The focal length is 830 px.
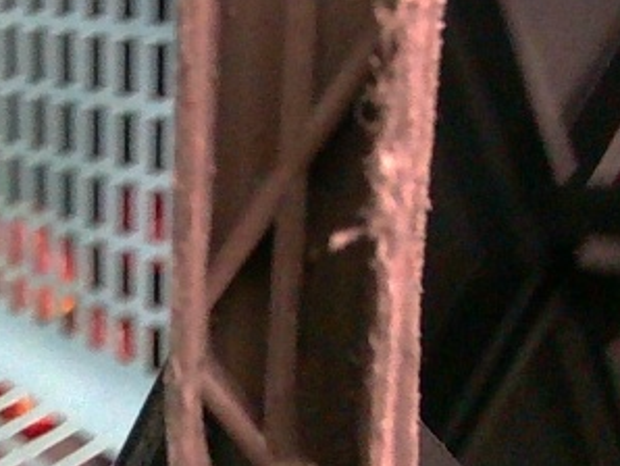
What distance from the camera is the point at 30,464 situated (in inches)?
11.83

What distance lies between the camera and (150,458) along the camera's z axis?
79mm

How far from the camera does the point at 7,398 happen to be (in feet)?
1.086

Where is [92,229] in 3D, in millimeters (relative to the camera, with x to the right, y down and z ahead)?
(-85, -1, 320)

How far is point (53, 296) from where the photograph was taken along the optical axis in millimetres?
342

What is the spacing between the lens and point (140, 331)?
1.065 ft

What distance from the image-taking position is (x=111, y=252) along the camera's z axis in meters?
0.318

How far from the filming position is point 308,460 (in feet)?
0.252

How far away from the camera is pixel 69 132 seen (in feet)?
1.143

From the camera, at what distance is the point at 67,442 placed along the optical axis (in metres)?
0.314

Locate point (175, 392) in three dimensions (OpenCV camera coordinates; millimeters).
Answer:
(-12, 14, 73)

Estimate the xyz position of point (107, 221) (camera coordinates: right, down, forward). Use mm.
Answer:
(-78, -4, 315)
